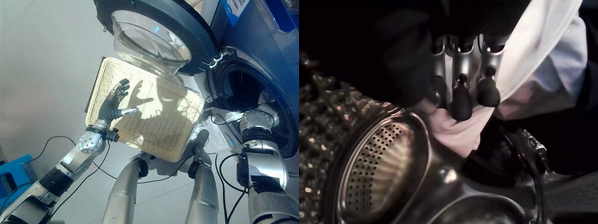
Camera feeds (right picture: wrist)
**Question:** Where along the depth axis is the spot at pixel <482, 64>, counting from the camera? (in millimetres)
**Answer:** 97

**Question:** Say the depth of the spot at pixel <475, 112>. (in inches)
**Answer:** 4.6

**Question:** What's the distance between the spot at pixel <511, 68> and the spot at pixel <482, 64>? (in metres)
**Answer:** 0.039

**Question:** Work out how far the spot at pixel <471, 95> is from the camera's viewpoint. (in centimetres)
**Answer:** 10.4

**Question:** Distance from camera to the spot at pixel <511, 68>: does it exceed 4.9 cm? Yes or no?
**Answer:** yes

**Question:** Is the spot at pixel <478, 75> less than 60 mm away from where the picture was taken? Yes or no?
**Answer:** no

